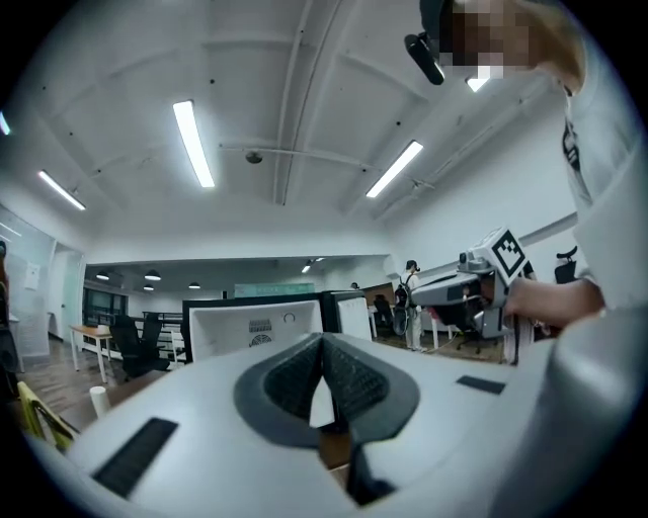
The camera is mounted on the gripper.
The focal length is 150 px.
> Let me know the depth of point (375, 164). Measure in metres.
The camera is 2.473 m from point (375, 164).
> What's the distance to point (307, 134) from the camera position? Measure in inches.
The depth is 71.5 in.
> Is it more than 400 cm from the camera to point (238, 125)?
no
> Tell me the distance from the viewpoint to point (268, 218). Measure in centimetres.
Close to 313.3 cm.
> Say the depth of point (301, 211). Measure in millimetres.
It's roughly 3411 mm from the lens.
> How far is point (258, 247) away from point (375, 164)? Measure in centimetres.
The distance is about 274.9 cm.
